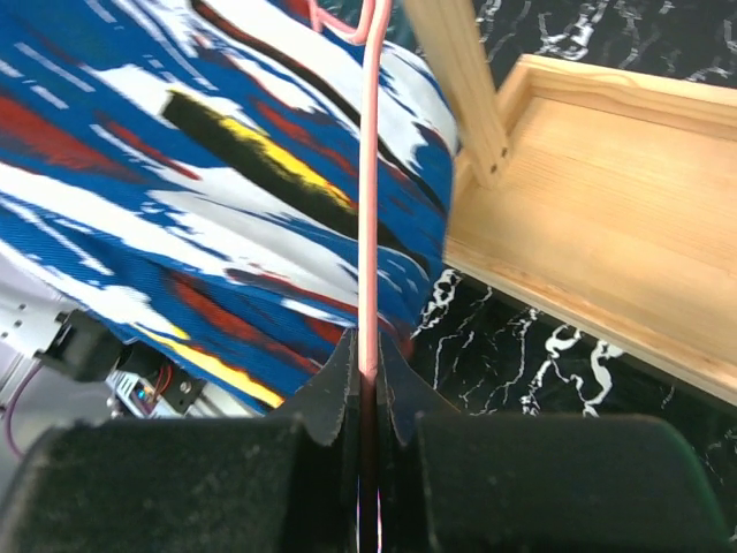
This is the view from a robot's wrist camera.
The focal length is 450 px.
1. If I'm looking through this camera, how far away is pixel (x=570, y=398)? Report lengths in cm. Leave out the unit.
40.3
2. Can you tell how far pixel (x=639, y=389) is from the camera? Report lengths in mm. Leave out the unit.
383
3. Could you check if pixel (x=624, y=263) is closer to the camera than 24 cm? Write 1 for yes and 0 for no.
0
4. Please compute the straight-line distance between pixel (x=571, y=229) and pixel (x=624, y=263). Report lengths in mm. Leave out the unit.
59
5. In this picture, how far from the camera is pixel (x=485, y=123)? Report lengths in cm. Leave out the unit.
42.5
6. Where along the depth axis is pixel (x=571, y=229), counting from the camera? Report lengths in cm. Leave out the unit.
44.7
